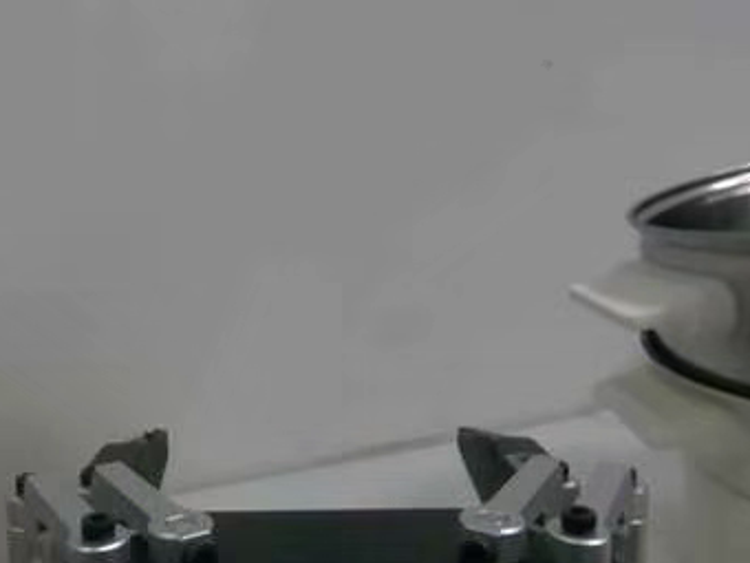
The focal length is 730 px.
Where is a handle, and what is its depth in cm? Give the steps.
Location: (651, 296)
Opposite edges: (585, 283), (733, 318)
Size in the image = √((733 − 585)² + (318 − 283)²) = 152 px
Real size ≈ 7.6 cm
Depth = focal length × real size / size in the image = 730 × 7.6 / 152 = 36.5 cm
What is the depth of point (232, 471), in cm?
74.1
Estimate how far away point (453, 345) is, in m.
0.70
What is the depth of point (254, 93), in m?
0.67
